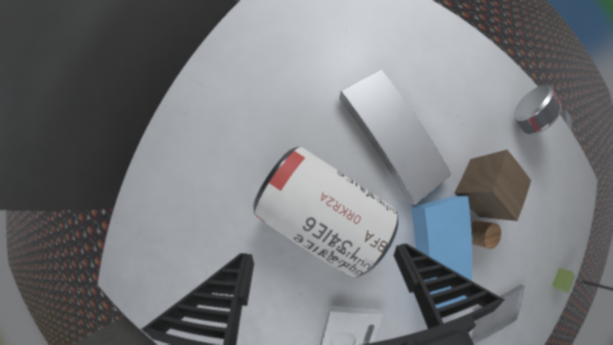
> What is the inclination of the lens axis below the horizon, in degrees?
Around 84 deg
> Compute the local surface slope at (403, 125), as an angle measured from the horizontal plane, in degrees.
Around 0 deg
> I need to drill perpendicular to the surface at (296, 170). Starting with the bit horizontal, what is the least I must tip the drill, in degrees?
Around 64 deg
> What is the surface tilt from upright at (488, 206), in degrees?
Around 0 deg
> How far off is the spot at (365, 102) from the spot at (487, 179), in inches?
Around 6 inches
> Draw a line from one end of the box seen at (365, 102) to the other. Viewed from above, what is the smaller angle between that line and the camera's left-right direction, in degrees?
Around 57 deg
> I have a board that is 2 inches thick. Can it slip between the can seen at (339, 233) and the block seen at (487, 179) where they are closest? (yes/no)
Yes
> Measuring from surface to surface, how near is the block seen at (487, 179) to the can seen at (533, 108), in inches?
Around 4 inches
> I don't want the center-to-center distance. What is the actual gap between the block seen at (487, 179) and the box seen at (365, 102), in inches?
Around 1 inch
